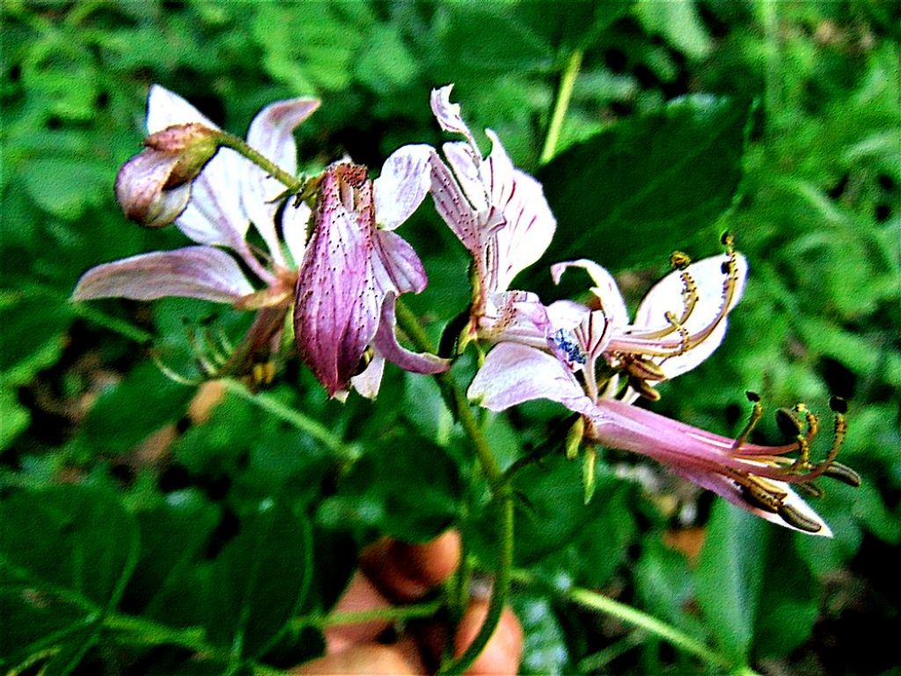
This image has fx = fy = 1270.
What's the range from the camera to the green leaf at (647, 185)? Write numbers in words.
Eighteen centimetres.

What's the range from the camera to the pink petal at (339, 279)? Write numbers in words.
Fourteen centimetres.

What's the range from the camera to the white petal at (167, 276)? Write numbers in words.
Sixteen centimetres.

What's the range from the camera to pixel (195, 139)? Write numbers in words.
Fifteen centimetres.

